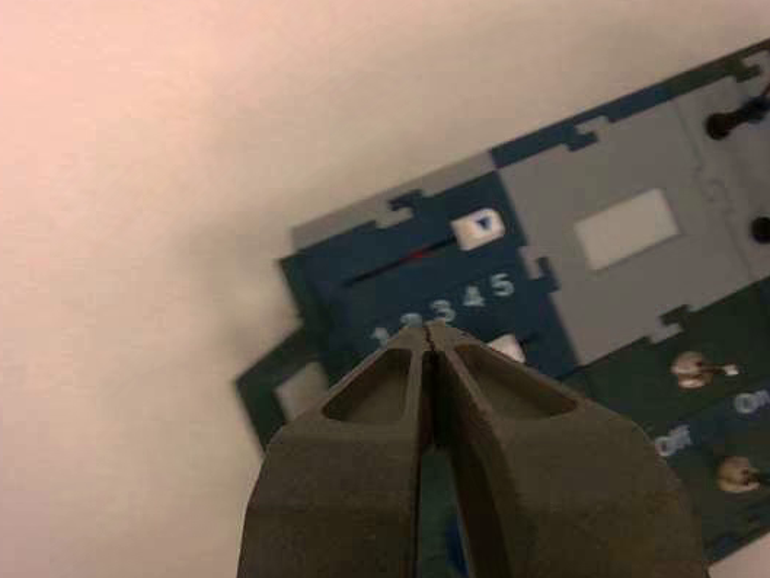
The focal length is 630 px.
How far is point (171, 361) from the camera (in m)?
0.346
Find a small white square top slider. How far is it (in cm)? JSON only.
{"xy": [479, 227], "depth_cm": 27.7}
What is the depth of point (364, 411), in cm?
9.2
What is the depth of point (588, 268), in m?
0.295
